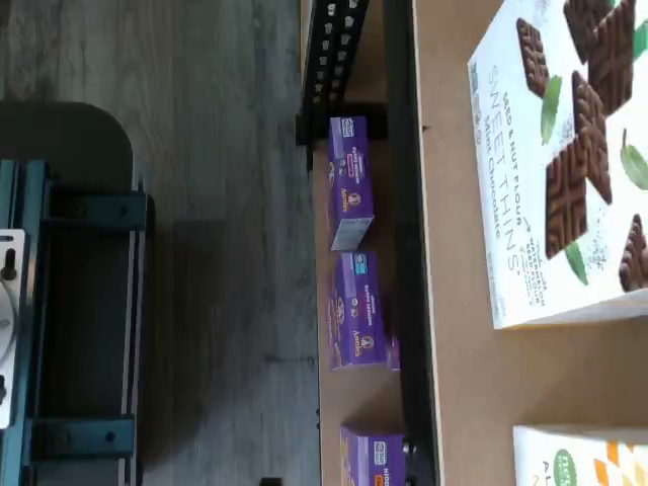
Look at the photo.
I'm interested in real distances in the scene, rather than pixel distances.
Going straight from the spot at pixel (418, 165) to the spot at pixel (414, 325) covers 8.5 cm.
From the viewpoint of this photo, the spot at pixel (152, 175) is 103.0 cm away.
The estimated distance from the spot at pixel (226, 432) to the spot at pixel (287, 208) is 37.8 cm.
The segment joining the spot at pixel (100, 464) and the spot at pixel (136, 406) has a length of 8.6 cm.
